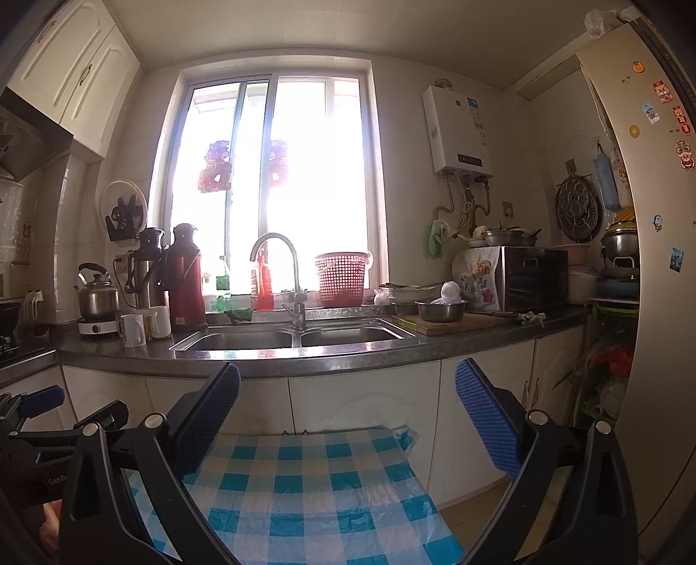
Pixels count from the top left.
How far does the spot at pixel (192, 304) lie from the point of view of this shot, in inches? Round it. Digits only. 35
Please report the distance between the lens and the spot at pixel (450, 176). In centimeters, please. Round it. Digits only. 122
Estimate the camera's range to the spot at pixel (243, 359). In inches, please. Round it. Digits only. 22
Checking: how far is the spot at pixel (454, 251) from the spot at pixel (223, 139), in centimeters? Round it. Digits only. 135
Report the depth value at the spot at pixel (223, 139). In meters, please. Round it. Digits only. 1.17
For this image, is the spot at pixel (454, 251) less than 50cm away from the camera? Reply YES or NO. NO
